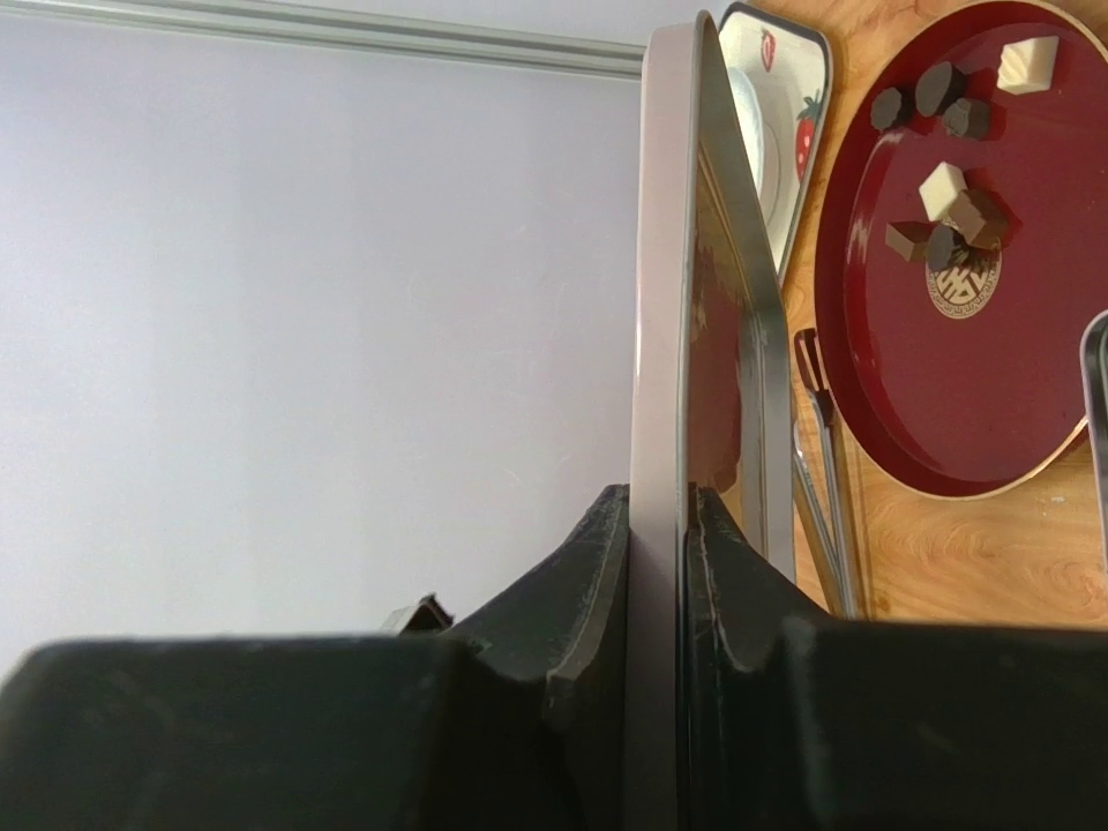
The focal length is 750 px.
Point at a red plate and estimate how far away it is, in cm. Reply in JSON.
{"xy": [956, 388], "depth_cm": 49.1}
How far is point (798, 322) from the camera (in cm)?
69.9
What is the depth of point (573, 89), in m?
0.938
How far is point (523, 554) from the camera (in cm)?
89.9
